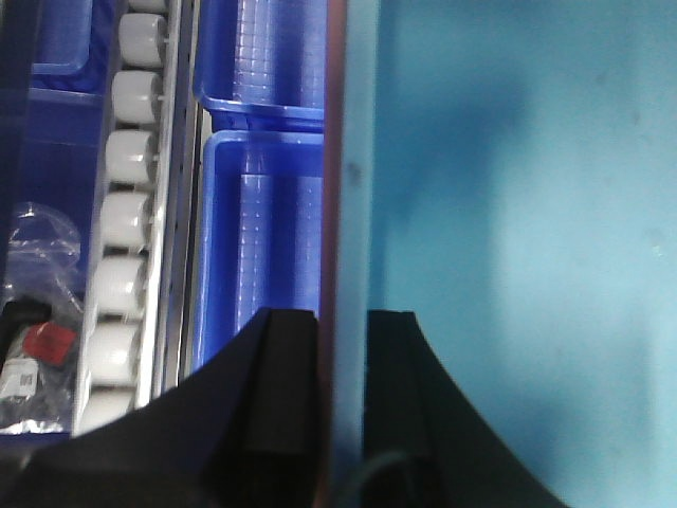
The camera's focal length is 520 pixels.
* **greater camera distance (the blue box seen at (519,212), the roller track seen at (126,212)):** roller track
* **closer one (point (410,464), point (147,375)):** point (410,464)
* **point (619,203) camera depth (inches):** 7
